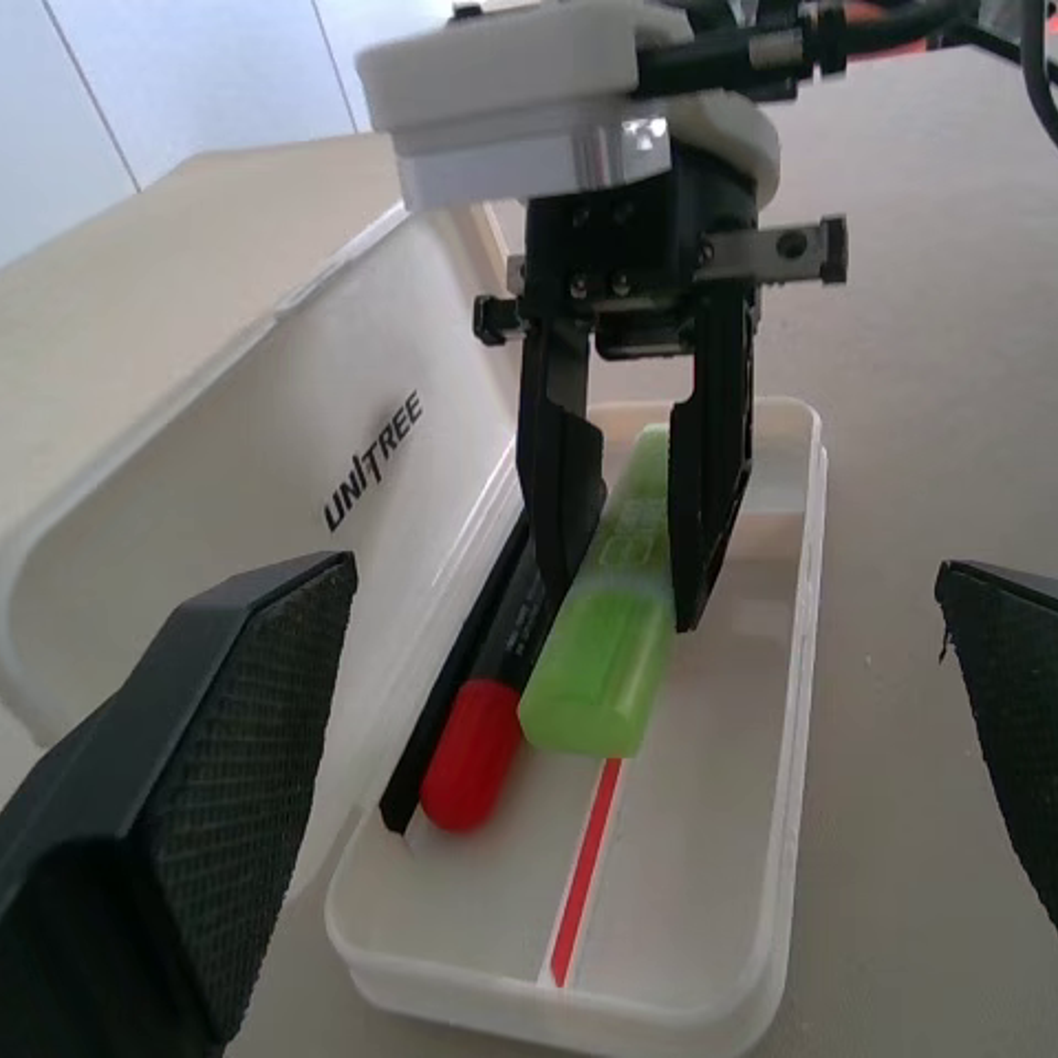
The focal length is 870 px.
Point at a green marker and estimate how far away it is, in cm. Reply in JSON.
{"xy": [587, 699], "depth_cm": 17.3}
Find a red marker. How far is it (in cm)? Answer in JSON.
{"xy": [481, 739], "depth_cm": 19.0}
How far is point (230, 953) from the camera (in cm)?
6.8
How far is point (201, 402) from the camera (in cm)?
15.6
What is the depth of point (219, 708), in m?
0.066
